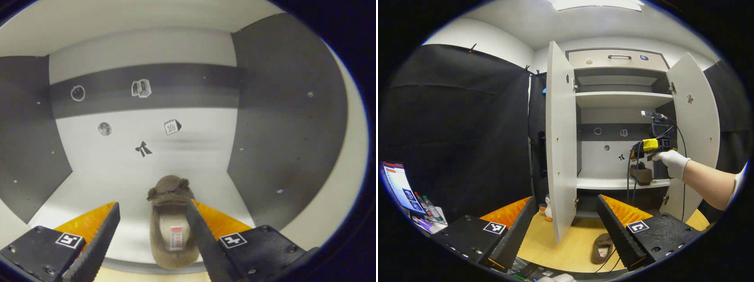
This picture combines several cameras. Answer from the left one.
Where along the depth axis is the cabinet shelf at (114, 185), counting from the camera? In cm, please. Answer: ~33.0 cm.
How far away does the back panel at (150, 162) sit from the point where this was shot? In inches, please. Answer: ~15.1 in.
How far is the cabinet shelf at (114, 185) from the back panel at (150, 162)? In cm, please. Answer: ~12.2 cm.
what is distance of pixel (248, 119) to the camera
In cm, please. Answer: ~31.0 cm.
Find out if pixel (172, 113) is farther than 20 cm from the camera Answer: Yep.
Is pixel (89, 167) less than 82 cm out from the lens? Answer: Yep.
